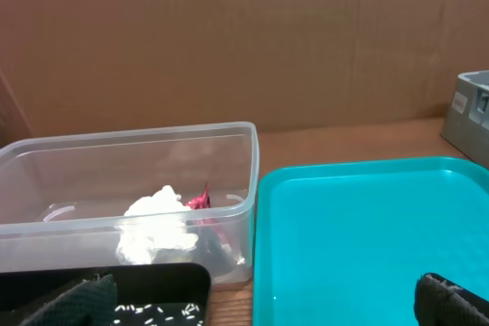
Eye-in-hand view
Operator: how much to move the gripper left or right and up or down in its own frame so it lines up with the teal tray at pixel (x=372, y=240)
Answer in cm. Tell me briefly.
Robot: Move 11.4 centimeters to the right and 13.9 centimeters down.
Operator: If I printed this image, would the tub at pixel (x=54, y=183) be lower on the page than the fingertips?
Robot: No.
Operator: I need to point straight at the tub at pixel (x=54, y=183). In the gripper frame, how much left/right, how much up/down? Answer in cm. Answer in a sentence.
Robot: It's 29.4 centimeters to the left and 12.8 centimeters down in the gripper's frame.
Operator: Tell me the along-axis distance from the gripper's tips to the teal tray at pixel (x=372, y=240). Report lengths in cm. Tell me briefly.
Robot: 20.1 centimeters forward.
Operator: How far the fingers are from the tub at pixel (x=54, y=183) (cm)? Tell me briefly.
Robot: The tub at pixel (x=54, y=183) is 44.5 centimeters away.
